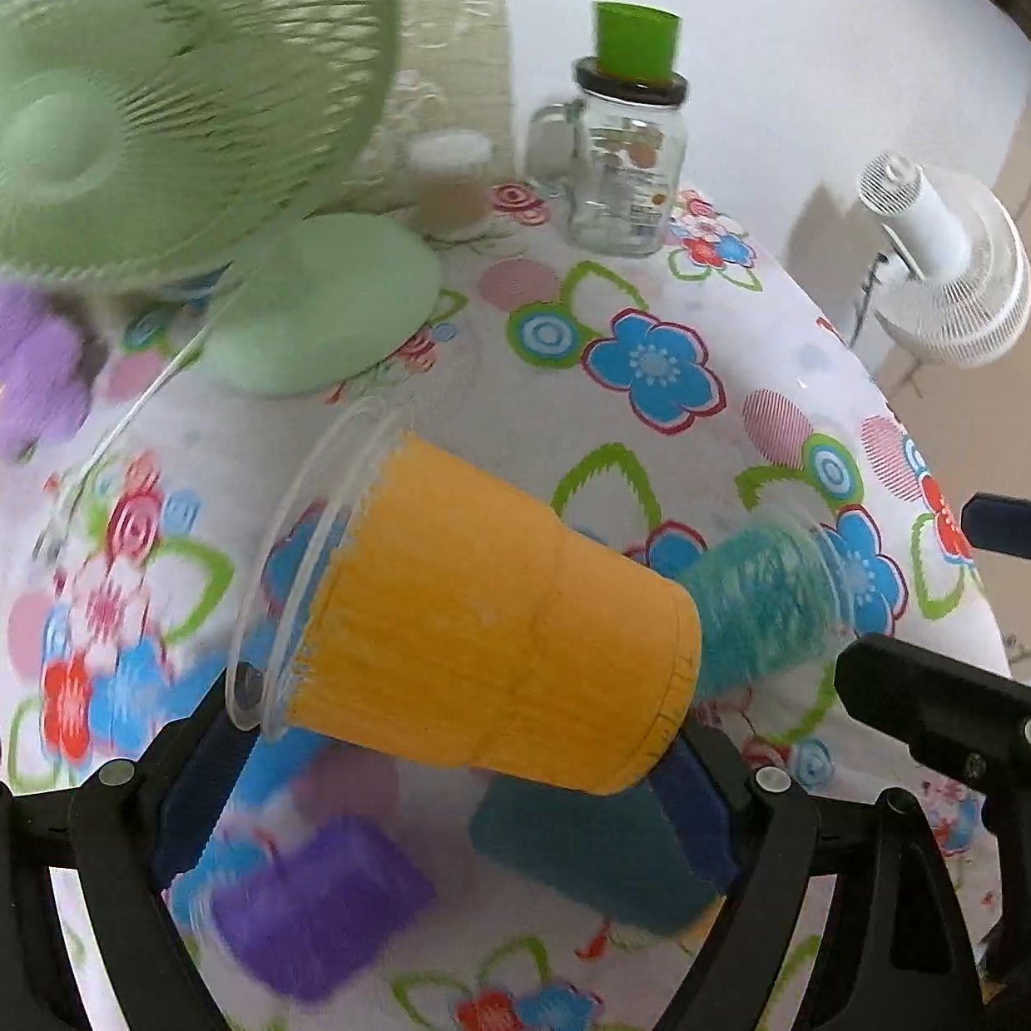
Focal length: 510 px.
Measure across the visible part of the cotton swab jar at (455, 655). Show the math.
True span ≈ 5.4 cm
Edges: (395, 755), (546, 506)
Span in pixels = √((546 − 395)² + (755 − 506)²) = 291 px
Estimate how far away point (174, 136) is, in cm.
10.6
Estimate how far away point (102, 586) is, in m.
0.266
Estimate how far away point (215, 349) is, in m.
0.308
